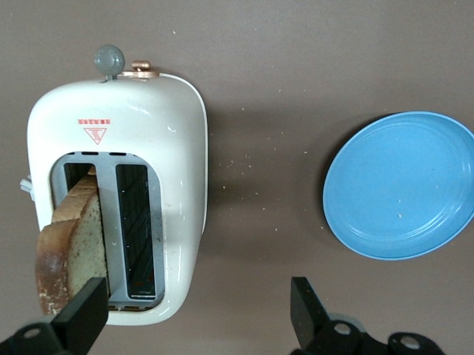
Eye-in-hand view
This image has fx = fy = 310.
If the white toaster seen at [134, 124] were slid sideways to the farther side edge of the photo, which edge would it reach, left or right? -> Right.
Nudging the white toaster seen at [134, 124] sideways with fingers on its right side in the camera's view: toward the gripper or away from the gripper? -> Away from the gripper.
